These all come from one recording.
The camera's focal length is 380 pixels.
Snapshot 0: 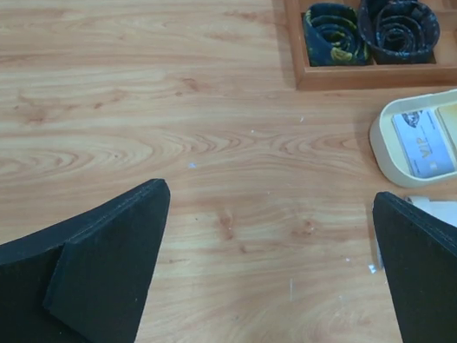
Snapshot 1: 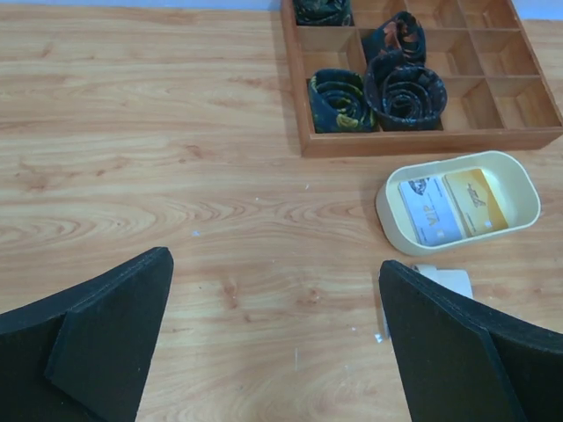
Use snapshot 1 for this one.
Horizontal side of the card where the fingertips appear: left
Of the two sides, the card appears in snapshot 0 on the right.
